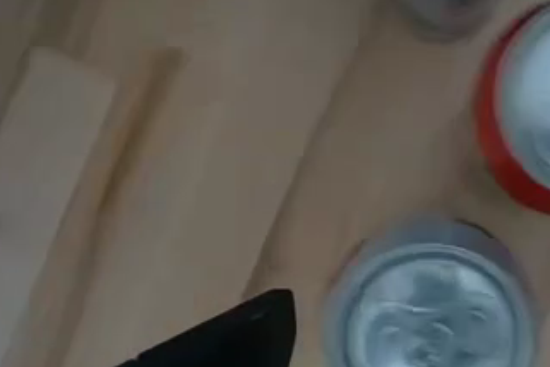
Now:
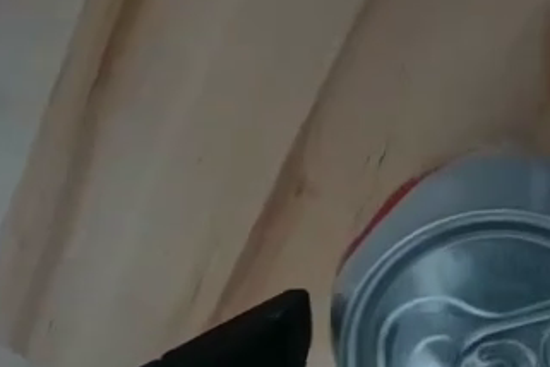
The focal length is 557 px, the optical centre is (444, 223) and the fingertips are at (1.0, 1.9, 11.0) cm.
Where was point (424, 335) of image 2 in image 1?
[385, 328]
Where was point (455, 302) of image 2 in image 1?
[403, 305]
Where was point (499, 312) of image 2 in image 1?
[430, 309]
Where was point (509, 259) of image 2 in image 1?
[432, 276]
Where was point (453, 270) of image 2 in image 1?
[401, 284]
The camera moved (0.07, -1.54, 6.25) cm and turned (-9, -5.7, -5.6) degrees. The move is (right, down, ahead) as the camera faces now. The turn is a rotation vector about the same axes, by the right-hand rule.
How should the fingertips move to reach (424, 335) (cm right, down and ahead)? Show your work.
Match in image 1: (385, 328)
Lens distortion: small
Corrected for the turn = (385, 328) rotated by (9, 5.7, 5.6) degrees = (436, 236)
Shift in y = 236 - 335 = -99 px
Pixels from centre = 236 - 223 = 13 px
Depth = (focal length * move down - pixels from centre * move ahead) / shift = (557 * (-1.54) - 13 * 6.25) / (-99) = (-857.78 - 81.25) / (-99) = -939.03 / (-99) = 9.5 cm
Right of the camera = (x - centre x) * depth / focal length = (424 - 444) * 9.5 / 557 = -0.3 cm
Down from the camera = (y - centre y) * depth / focal length = (335 - 223) * 9.5 / 557 = 1.9 cm
From the fingertips = (right, down, depth) - fingertips = (-0.3, 1.9, 9.5) - (1.0, 1.9, 11.0) = (-1.3, 0.0, -1.5) cm
Would the fingertips close on that exact spot? yes
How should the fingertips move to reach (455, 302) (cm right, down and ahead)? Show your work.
Match in image 1: (403, 305)
Lens distortion: small
Corrected for the turn = (403, 305) rotated by (9, 5.7, 5.6) degrees = (455, 215)
Shift in y = 215 - 302 = -87 px
Pixels from centre = 215 - 223 = -8 px
Depth = (focal length * move down - pixels from centre * move ahead) / shift = (557 * (-1.54) - (-8) * 6.25) / (-87) = (-857.78 - (-50)) / (-87) = -807.78 / (-87) = 9.3 cm
Right of the camera = (x - centre x) * depth / focal length = (455 - 444) * 9.3 / 557 = 0.2 cm
Down from the camera = (y - centre y) * depth / focal length = (302 - 223) * 9.3 / 557 = 1.3 cm
From the fingertips = (right, down, depth) - fingertips = (0.2, 1.3, 9.3) - (1.0, 1.9, 11.0) = (-0.8, -0.6, -1.7) cm
Would the fingertips close on that exact spot? maybe
